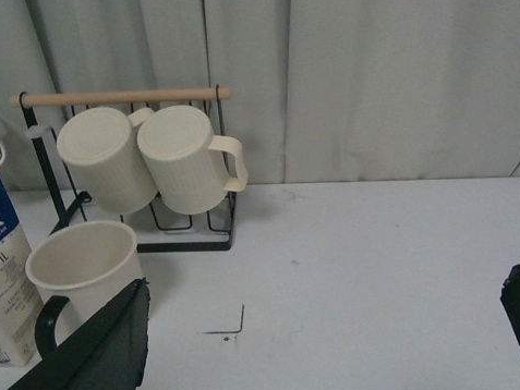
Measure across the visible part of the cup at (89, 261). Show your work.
True size ≈ 9.4 cm
Endpoints: (43, 298), (132, 229)
Apparent size = √((132 − 43)² + (298 − 229)²) = 113 px
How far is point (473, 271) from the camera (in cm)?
48.5
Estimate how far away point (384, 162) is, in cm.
63.2
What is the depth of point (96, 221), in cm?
42.5
